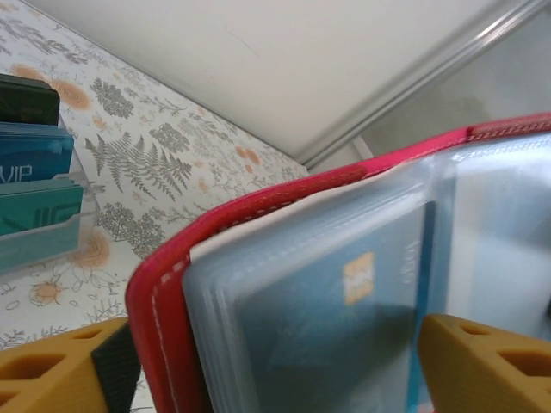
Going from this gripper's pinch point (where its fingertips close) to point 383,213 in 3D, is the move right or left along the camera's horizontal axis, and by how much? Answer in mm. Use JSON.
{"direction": "right", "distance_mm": 26}

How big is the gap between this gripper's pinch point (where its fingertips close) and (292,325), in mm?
19

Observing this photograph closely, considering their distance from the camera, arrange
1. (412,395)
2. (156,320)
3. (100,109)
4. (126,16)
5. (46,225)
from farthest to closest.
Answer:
(126,16), (100,109), (46,225), (412,395), (156,320)

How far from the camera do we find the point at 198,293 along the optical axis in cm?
6.5

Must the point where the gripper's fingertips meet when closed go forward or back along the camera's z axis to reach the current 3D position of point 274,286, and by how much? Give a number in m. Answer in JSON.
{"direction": "back", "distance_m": 0.022}

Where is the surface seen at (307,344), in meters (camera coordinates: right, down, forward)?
(0.009, 0.033, 0.081)

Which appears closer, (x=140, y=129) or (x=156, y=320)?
(x=156, y=320)

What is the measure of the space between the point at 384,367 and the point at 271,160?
2.216 ft

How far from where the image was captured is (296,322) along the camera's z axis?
0.077m

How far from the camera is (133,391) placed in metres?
0.091

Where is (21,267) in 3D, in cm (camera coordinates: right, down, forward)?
(-17.8, 4.3, 23.8)

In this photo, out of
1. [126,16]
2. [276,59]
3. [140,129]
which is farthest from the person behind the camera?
[276,59]

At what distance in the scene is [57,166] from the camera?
0.258 m

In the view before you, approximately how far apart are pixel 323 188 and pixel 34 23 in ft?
1.564

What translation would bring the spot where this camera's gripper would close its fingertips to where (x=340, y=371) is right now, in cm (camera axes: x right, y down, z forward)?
(1.6, 0.9, -0.3)

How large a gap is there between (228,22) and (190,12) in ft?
0.220

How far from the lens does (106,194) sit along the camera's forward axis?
1.127 feet

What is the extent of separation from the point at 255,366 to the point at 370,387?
0.046m

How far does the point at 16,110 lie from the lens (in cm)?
23.7

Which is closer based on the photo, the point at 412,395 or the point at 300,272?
the point at 300,272

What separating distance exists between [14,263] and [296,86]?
0.656 m

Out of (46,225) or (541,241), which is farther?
(46,225)

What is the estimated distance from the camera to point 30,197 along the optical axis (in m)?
0.228

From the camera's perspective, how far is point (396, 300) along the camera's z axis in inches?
3.73

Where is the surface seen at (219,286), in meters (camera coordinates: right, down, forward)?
(-0.010, 0.015, 0.065)

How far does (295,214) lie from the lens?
0.082 metres

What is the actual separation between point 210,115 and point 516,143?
1.933ft
